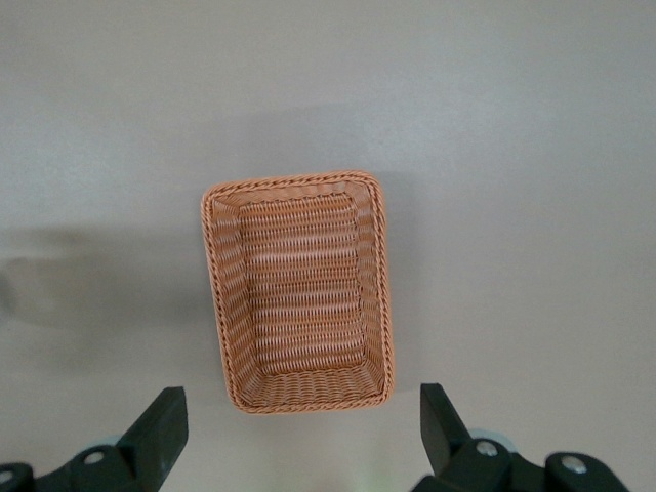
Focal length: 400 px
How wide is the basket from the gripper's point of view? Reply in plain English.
Side to side, the width of the basket is about 24.1 cm.

